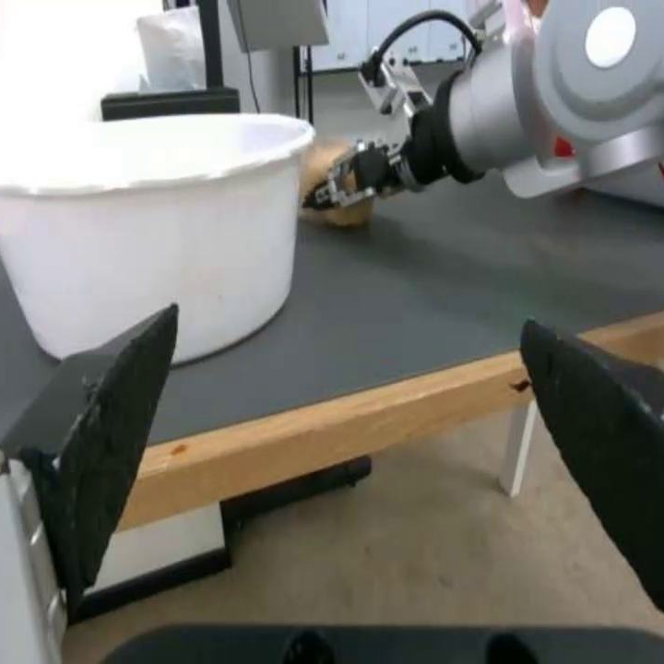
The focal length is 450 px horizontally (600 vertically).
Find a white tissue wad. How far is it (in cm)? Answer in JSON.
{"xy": [171, 35], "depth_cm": 66.2}
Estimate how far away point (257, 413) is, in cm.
26.6
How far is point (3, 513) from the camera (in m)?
0.070
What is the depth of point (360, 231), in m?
0.488
